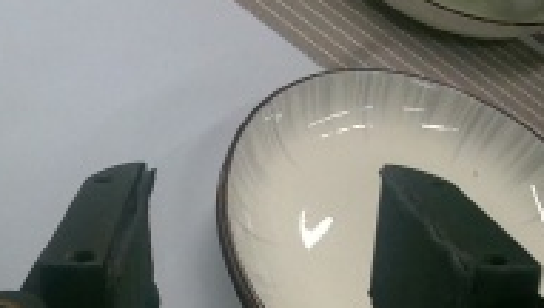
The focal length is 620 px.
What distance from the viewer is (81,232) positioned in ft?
0.272

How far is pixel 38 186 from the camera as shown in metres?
0.253

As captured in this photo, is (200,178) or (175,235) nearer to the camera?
(175,235)

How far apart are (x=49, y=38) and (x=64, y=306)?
0.266 meters

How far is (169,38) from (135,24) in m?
0.020

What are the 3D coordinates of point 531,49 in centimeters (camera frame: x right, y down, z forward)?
(17.1, -6.7, 43.4)

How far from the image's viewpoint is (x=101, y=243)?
8.0 cm

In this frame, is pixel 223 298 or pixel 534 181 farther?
pixel 534 181

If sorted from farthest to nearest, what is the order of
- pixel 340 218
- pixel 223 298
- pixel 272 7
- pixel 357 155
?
pixel 272 7, pixel 357 155, pixel 340 218, pixel 223 298

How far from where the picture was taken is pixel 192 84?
0.321 metres

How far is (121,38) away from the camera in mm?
329

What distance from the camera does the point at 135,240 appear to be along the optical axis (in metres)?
0.089

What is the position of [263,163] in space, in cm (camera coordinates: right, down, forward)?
(-0.4, 0.5, 26.4)

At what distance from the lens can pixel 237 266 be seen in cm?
20.8

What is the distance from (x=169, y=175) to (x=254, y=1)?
0.495 ft

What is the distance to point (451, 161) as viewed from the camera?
311mm

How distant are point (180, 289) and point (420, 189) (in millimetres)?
159

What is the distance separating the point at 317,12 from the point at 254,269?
210 mm

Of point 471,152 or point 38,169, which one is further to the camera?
point 471,152

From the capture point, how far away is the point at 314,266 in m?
0.251

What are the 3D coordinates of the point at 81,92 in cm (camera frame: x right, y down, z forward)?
(-9.2, -2.9, 29.6)

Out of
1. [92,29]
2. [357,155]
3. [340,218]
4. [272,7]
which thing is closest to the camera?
[340,218]

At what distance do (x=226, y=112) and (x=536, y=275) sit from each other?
24.5cm
